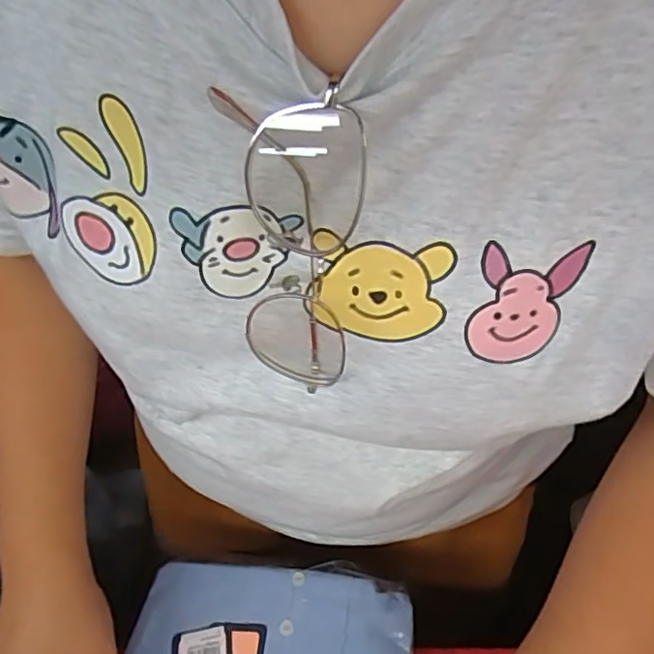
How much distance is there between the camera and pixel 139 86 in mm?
213

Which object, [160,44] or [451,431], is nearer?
[160,44]

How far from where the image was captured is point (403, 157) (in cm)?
20.7

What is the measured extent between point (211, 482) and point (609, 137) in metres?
0.31

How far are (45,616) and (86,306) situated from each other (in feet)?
0.71

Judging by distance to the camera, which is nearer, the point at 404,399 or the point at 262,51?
the point at 262,51

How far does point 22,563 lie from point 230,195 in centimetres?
29.5

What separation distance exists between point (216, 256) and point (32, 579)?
0.27 meters

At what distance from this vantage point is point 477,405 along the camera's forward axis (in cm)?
25.8

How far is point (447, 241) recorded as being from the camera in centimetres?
22.2

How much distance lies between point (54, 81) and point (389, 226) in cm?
14.2

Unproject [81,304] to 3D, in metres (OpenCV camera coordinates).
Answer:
(-0.118, -0.011, 0.280)

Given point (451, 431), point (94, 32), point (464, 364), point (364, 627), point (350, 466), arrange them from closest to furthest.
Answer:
point (94, 32)
point (464, 364)
point (451, 431)
point (350, 466)
point (364, 627)

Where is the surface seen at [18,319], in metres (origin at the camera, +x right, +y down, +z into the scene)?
(-0.211, -0.005, 0.399)

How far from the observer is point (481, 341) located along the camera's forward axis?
0.23m

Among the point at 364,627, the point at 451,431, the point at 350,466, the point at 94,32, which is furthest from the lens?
the point at 364,627

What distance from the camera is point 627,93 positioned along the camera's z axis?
0.19 metres

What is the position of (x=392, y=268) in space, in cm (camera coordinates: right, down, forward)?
(2.6, -2.3, 23.3)

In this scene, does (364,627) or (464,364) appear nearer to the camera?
(464,364)

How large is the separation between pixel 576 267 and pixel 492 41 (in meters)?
0.09

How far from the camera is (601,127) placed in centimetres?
19.3

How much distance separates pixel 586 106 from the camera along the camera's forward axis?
19.2 centimetres

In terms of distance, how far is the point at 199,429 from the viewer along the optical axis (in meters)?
0.35
